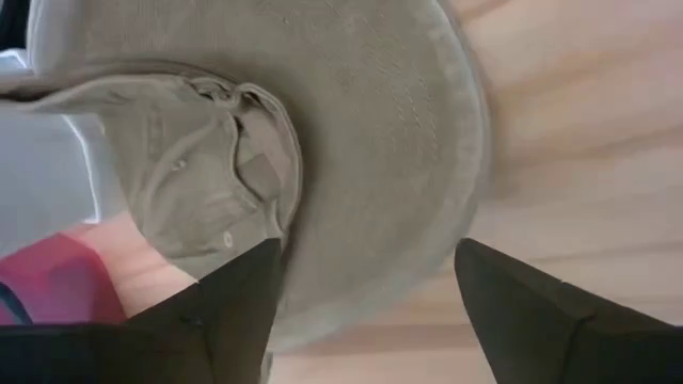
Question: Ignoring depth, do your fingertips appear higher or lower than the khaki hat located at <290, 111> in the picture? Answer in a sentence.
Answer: In the picture, the fingertips appear lower than the khaki hat located at <290, 111>.

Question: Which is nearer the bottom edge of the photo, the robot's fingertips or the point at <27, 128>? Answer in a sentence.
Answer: The robot's fingertips are closer to the bottom edge than the point at <27, 128>.

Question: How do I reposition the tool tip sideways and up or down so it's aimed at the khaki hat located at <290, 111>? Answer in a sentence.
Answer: Lining up the fingers on the khaki hat located at <290, 111> means moving them 1.1 in left and 1.5 in up.

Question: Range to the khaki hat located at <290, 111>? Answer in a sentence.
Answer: Along the camera's viewing axis, the khaki hat located at <290, 111> is 5.3 in out.

